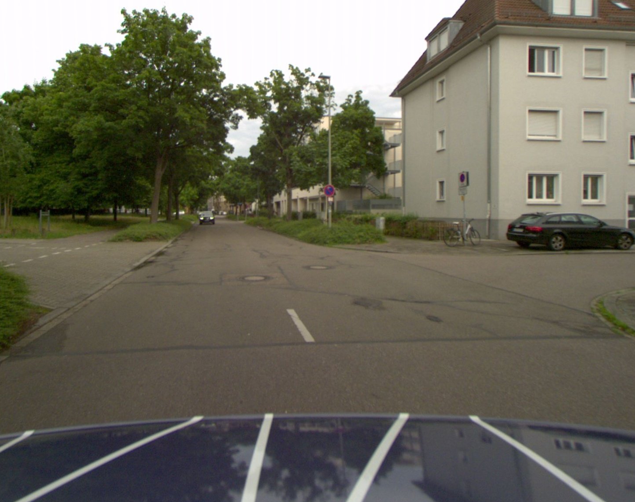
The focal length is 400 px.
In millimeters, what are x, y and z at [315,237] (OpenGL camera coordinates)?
(-268, 726, -19991)

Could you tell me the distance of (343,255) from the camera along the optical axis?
1525 centimetres

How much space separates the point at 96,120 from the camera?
18.5 metres

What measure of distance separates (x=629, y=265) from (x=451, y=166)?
38.4 feet

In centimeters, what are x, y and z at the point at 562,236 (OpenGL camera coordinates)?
(886, 61, -1602)

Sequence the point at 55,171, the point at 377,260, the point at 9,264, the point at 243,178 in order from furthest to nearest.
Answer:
the point at 243,178
the point at 55,171
the point at 377,260
the point at 9,264

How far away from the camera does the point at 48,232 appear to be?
20.7 m

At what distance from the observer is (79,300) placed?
702 centimetres

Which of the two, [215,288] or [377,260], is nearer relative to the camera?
[215,288]

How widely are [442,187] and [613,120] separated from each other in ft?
27.9

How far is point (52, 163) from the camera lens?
26.8 meters

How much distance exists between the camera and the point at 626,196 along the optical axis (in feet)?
71.2

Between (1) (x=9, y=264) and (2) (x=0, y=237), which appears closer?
(1) (x=9, y=264)

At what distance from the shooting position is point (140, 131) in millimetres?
23179

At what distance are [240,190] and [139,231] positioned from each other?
46617mm

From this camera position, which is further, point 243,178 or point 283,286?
point 243,178

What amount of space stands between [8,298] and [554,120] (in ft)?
75.5

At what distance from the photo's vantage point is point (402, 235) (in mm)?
22876

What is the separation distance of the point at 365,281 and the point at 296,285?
5.59 ft

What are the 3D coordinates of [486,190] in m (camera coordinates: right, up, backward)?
(8.24, 3.08, -20.99)

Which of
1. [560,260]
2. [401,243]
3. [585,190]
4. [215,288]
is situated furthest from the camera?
[585,190]

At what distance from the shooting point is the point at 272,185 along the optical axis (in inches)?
1657

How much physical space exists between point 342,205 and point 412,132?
16.4 m
